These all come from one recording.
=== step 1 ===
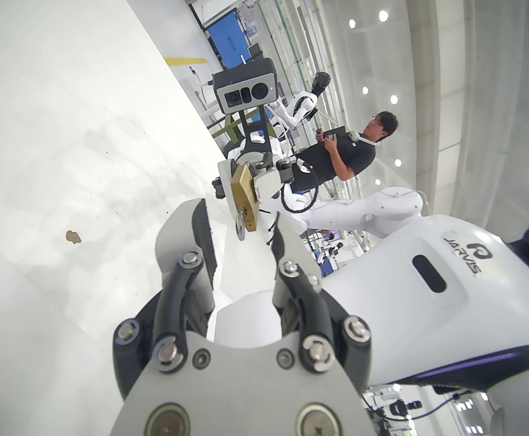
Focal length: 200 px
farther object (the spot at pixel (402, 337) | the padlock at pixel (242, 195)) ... The spot at pixel (402, 337).
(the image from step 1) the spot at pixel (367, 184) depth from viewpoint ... 553 cm.
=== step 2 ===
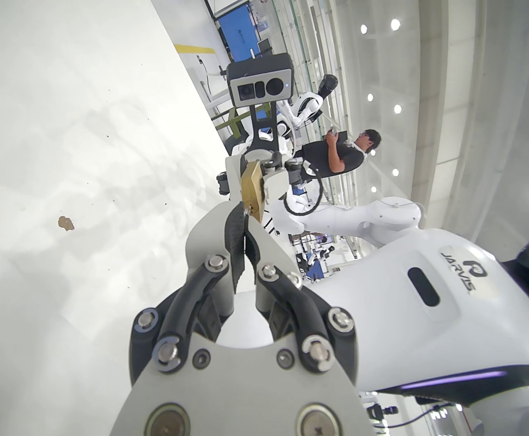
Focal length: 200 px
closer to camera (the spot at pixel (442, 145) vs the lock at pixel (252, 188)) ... The lock at pixel (252, 188).
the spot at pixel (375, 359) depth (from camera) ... 30 cm.
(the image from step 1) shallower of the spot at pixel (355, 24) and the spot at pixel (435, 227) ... The spot at pixel (435, 227).
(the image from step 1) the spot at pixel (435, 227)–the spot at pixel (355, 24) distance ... 580 cm.
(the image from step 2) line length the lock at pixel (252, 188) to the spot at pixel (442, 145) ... 552 cm.
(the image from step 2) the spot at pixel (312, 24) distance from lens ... 426 cm.
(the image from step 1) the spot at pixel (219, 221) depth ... 49 cm.
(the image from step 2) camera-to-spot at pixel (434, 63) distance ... 322 cm.
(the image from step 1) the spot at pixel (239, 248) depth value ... 234 cm.
